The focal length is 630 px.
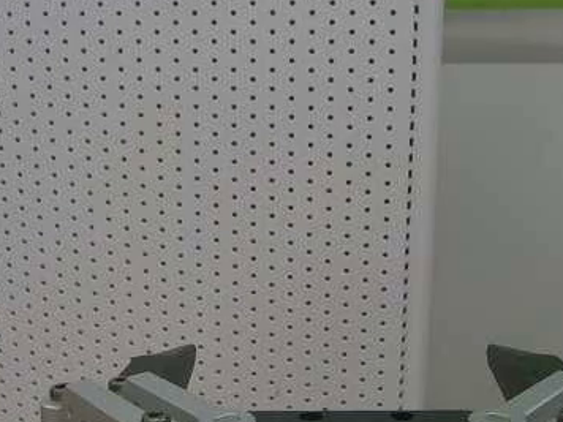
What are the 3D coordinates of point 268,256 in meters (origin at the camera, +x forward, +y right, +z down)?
(0.571, -0.012, 0.042)

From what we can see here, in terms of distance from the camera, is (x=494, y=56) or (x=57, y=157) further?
(x=494, y=56)

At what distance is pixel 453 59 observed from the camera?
3.313ft

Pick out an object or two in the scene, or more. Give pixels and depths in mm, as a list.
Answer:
- white perforated appliance (119,143): 573 mm

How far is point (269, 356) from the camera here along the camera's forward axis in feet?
1.93

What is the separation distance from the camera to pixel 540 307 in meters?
1.06

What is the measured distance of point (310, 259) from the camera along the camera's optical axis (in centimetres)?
56.5

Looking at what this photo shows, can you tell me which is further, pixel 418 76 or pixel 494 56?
pixel 494 56

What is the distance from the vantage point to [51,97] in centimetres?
57.5

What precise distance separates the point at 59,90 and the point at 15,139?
0.06m

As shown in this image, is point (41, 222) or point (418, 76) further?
point (41, 222)

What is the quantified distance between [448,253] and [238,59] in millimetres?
656

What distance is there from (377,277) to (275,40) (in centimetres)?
22.7

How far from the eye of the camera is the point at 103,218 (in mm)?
587

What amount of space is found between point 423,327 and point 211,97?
0.29 meters

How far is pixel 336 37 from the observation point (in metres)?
0.53

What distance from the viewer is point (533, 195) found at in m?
1.03

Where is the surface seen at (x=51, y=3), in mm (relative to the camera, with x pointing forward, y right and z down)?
(560, -204, -184)
